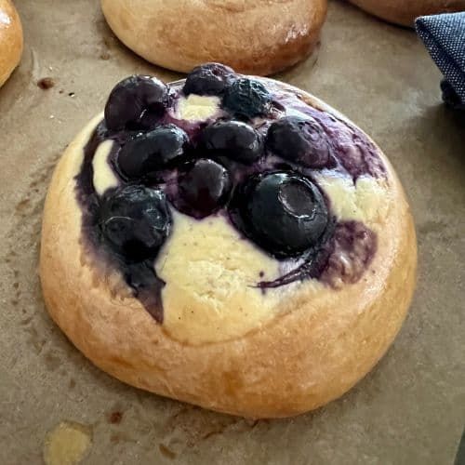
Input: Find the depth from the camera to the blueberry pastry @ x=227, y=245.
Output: Approx. 0.217m
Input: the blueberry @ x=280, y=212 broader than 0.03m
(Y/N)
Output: N
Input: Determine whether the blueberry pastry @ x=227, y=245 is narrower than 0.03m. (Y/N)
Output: N
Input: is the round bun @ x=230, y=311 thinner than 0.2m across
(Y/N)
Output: Y
